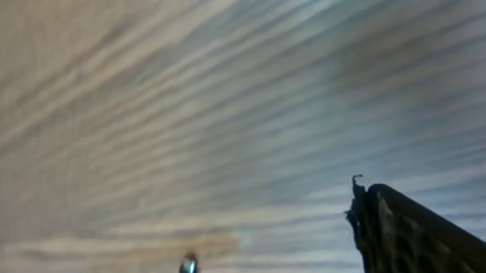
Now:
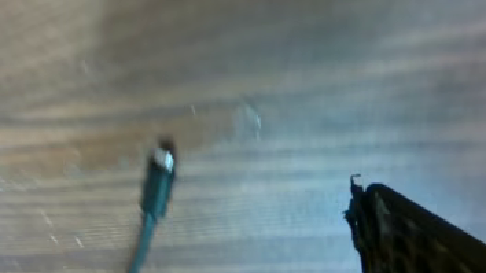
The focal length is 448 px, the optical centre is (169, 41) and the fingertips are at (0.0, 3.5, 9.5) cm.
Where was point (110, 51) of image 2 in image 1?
[158, 190]
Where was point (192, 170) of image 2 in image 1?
out of view
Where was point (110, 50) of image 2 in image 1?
[158, 189]
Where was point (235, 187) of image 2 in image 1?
out of view
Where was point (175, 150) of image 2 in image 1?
[197, 260]
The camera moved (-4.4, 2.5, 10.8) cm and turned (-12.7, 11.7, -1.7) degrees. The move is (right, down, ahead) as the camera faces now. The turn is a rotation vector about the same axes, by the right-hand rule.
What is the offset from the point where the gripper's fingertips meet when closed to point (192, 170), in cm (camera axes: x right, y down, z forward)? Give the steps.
Match in image 1: out of view, so can't triangulate
Estimated depth ≈ 17.6 cm
Right of the camera = (x - centre x) * depth / focal length = (192 - 169) * 17.6 / 448 = 0.9 cm
Down from the camera = (y - centre y) * depth / focal length = (170 - 41) * 17.6 / 448 = 5.1 cm
From the fingertips = (right, down, depth) - fingertips = (0.9, 5.1, 17.6) - (0.0, 3.5, 9.5) = (0.9, 1.6, 8.1) cm
Would the fingertips close on that exact spot? no
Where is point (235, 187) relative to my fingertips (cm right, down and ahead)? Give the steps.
Match in image 1: out of view, so can't triangulate
Estimated depth ≈ 17.3 cm
Right of the camera = (x - centre x) * depth / focal length = (235 - 169) * 17.3 / 448 = 2.5 cm
Down from the camera = (y - centre y) * depth / focal length = (187 - 41) * 17.3 / 448 = 5.6 cm
From the fingertips = (right, down, depth) - fingertips = (2.5, 5.6, 17.3) - (0.0, 3.5, 9.5) = (2.5, 2.1, 7.8) cm
Would the fingertips close on that exact spot? no
